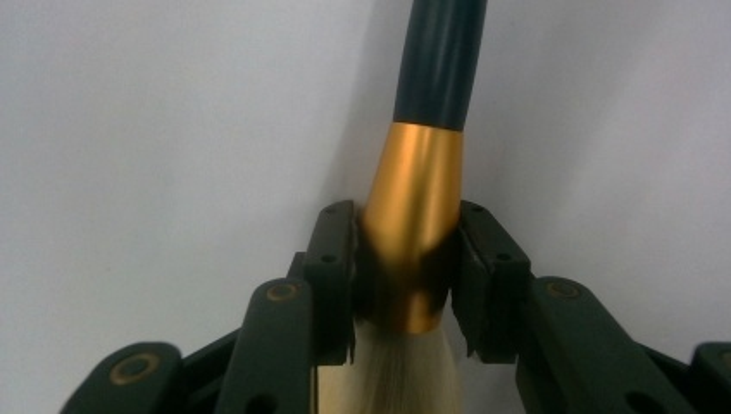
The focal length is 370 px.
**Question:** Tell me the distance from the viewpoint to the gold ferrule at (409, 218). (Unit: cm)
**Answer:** 7.3 cm

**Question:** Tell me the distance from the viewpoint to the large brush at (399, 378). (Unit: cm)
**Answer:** 7.2 cm

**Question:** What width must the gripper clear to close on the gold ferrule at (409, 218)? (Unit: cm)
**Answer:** 1.9 cm

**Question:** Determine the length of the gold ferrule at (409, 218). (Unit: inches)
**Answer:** 1.6 in

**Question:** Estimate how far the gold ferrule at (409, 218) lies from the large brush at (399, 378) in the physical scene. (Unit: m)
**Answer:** 0.031 m

